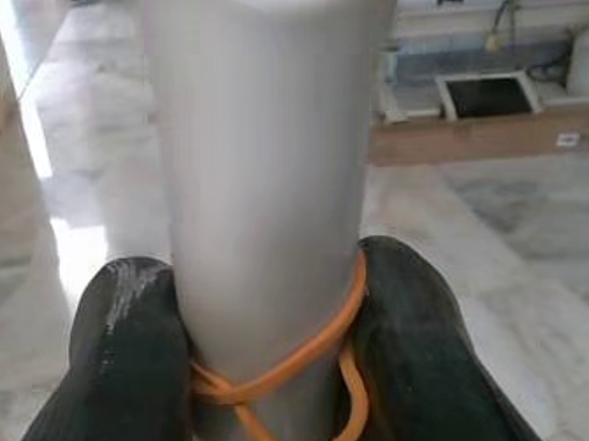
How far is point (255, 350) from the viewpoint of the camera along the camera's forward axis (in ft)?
0.242

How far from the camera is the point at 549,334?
1.271 meters

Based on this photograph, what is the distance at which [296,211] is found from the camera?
0.071 m

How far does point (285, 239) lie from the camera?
7.2cm

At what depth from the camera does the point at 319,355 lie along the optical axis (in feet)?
0.253

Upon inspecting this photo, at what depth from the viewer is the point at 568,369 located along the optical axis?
3.918 ft

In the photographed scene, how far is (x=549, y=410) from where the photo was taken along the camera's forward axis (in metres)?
1.118

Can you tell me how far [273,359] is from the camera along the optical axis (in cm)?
7.4

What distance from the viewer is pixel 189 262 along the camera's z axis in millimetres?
76
